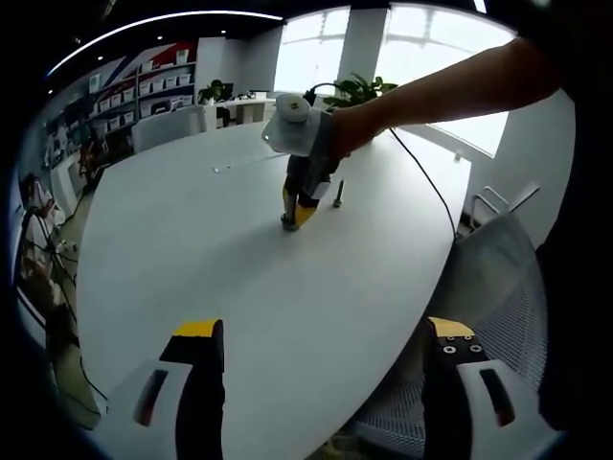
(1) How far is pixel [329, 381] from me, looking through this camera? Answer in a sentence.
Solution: It's 0.172 m away.
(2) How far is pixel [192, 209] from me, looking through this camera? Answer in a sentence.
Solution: It's 0.359 m away.
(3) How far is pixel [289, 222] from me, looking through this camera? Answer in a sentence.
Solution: It's 0.344 m away.
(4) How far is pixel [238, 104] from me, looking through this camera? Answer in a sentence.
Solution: It's 2.470 m away.
